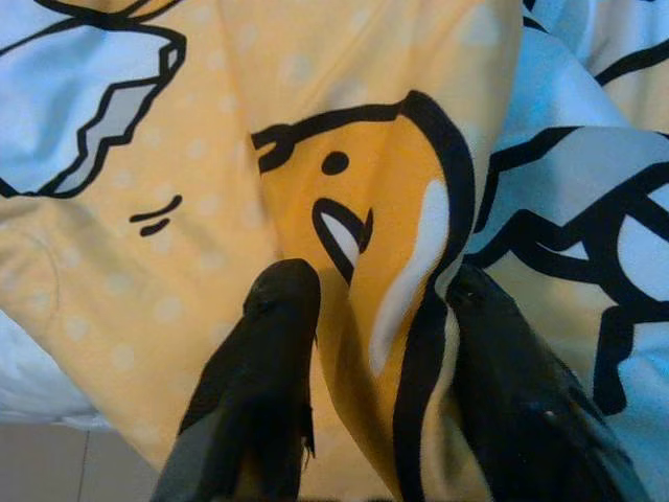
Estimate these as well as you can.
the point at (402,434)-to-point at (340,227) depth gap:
5.2 centimetres
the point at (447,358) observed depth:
6.7 centimetres
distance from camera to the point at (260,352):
6.7 centimetres
